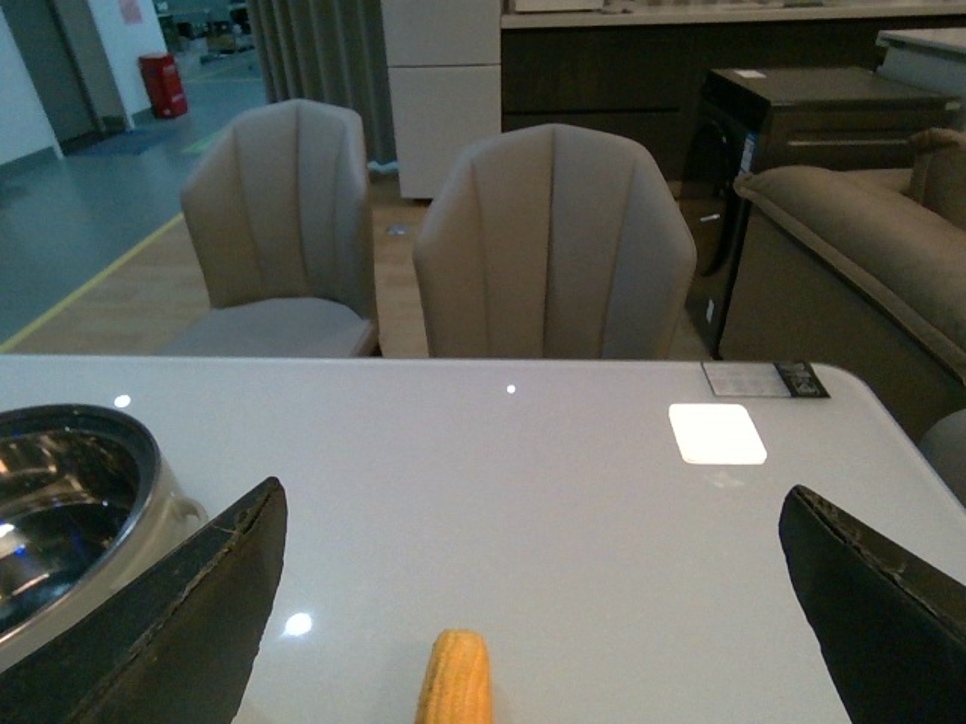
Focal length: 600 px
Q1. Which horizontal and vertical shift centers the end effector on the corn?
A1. Left: 2.6 centimetres / down: 28.5 centimetres.

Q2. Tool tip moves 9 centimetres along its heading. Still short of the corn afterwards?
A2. Yes.

